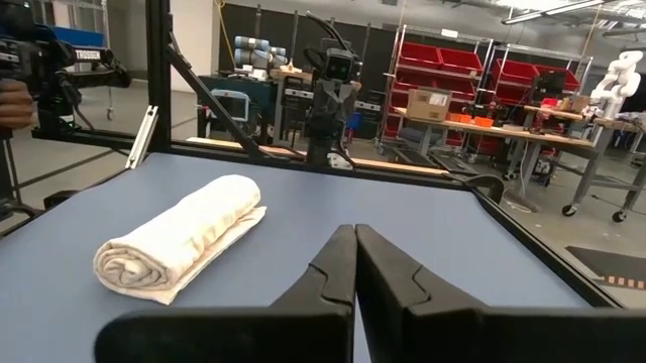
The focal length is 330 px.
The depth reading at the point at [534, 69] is 3.35 m.
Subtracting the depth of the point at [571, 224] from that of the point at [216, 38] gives 1.21 m.
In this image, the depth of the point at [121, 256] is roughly 0.29 m.
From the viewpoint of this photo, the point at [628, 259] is 2.34 m away.
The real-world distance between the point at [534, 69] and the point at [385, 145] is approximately 1.77 m.
